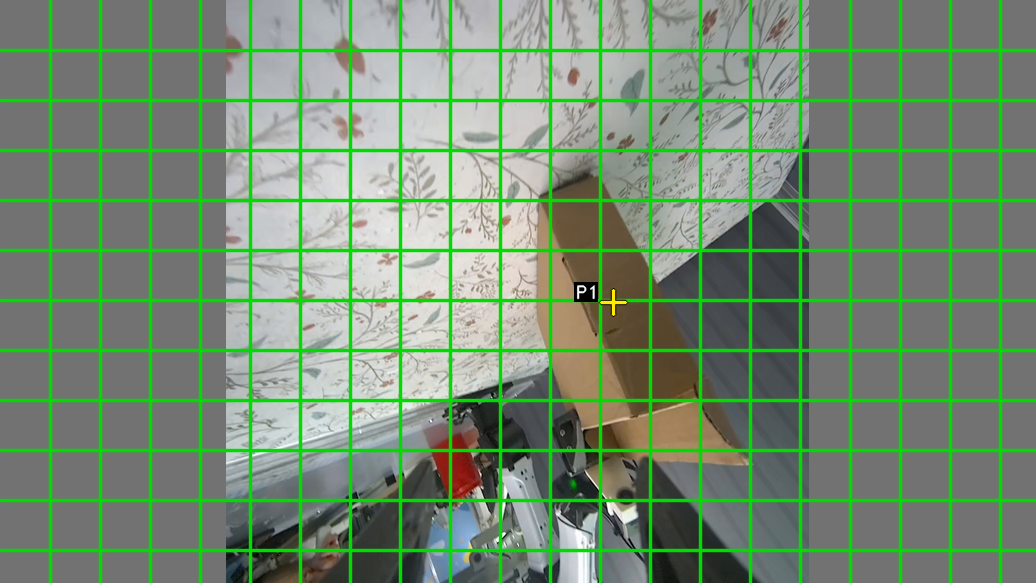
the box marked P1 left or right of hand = right
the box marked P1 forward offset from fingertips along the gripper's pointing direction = 5.1 in
